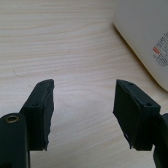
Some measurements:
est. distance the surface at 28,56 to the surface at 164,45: 15.0 centimetres
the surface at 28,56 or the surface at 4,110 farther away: the surface at 28,56
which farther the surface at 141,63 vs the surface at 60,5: the surface at 60,5
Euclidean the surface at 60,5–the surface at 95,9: 6.3 centimetres
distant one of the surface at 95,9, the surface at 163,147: the surface at 95,9
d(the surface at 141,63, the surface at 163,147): 17.0 centimetres
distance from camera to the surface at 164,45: 17.3 centimetres
